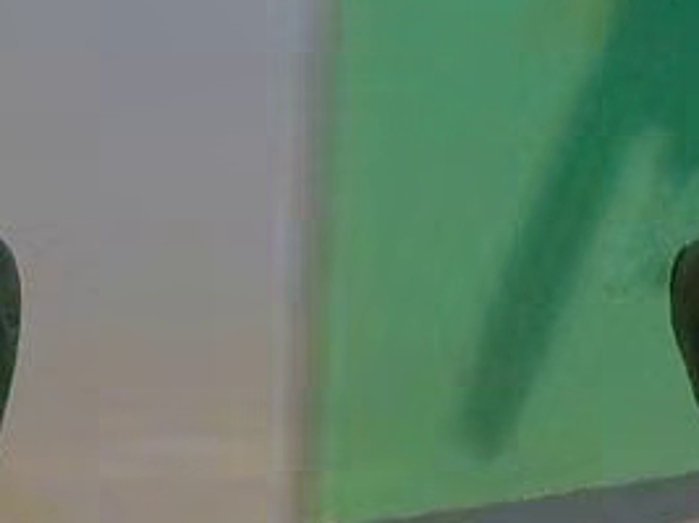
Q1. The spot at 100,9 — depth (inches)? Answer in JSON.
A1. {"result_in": 9}

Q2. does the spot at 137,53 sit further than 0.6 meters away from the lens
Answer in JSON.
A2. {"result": false}

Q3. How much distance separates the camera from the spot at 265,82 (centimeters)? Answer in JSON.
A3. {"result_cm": 25}

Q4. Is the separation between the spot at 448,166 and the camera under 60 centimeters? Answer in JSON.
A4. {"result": true}

